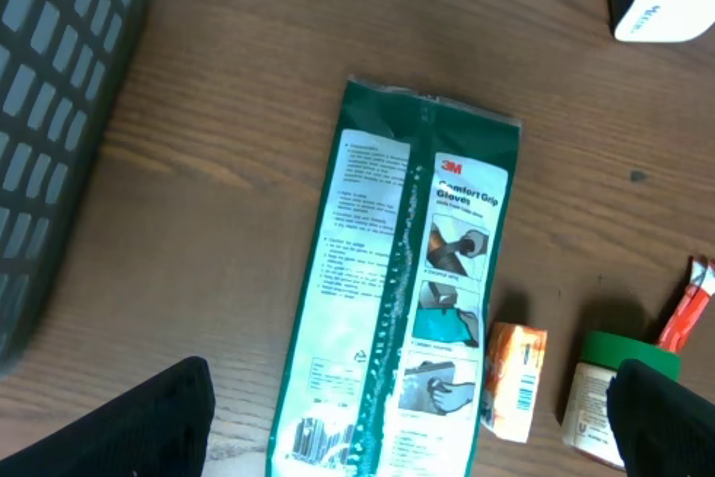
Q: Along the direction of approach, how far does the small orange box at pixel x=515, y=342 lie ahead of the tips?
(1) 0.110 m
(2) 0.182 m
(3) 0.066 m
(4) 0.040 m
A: (2)
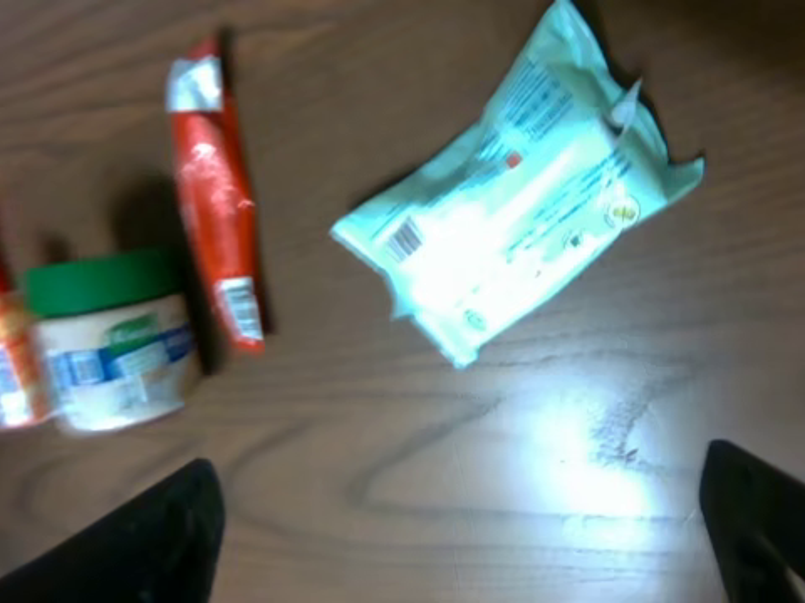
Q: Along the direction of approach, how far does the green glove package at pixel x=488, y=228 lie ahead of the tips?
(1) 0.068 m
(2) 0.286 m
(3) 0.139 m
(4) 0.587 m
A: (3)
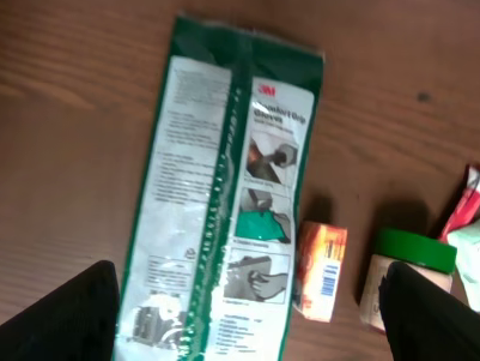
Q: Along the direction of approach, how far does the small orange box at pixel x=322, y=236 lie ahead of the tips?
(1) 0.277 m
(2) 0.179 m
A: (2)
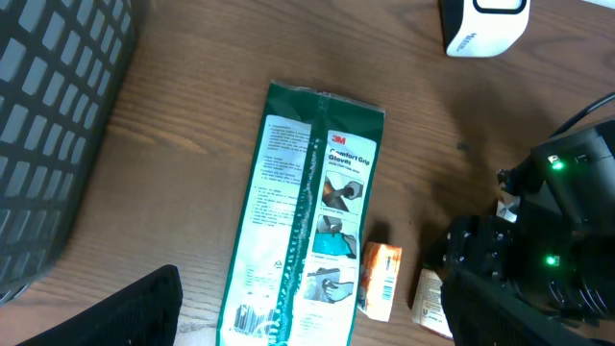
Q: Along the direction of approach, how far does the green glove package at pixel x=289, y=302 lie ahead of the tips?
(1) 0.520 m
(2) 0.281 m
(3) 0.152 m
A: (3)
